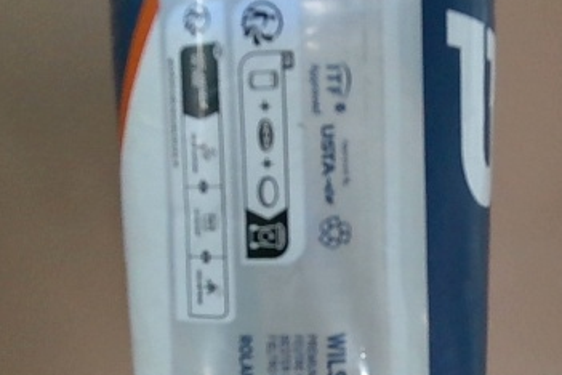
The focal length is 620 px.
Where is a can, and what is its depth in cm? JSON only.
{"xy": [308, 262], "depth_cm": 8.4}
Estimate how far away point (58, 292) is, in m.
0.284
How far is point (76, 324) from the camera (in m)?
0.285
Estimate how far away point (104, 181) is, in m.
0.286
